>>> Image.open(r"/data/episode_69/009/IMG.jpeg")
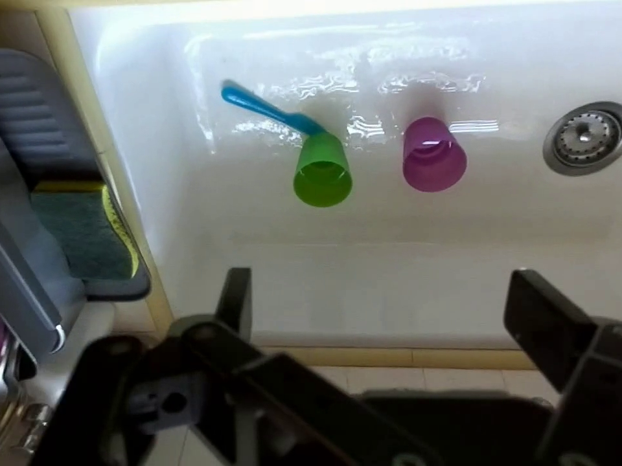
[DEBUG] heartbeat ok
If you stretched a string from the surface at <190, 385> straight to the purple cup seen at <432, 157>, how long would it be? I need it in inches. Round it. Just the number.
21
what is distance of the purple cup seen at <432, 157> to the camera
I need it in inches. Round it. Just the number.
23
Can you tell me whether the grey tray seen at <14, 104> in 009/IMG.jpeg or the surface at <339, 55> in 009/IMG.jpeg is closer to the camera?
grey tray seen at <14, 104> in 009/IMG.jpeg
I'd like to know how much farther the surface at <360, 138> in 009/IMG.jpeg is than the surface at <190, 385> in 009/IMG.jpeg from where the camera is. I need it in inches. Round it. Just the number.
22
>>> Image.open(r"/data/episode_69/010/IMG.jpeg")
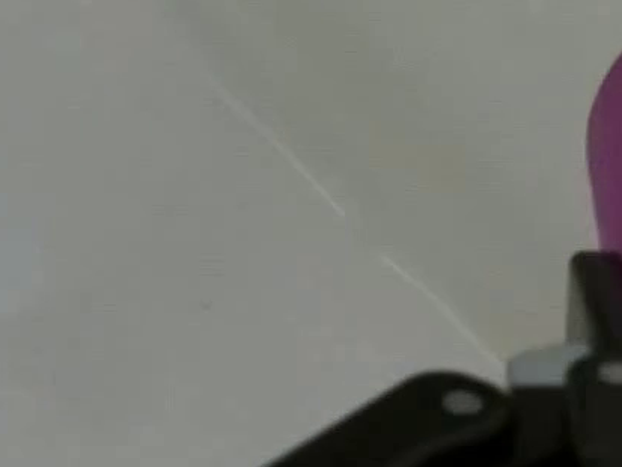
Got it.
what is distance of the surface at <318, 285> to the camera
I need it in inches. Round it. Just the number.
16
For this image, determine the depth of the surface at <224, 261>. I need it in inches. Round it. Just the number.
15
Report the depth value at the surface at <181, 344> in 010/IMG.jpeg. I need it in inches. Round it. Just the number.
14
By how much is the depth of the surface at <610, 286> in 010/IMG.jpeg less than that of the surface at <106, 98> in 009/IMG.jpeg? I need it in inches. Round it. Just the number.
13
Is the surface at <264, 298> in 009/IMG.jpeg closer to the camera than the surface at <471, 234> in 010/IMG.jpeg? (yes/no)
No
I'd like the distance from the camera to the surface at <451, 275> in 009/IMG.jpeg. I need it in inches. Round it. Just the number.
30
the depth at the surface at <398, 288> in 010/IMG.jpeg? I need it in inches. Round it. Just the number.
15
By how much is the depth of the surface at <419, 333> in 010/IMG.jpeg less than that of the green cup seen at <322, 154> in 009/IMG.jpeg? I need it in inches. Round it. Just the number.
9
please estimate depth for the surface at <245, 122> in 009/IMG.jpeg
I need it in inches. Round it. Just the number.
26
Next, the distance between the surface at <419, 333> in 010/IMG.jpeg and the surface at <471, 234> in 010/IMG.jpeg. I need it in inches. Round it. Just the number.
2
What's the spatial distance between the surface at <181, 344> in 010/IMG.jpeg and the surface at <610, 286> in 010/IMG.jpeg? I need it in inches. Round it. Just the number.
9
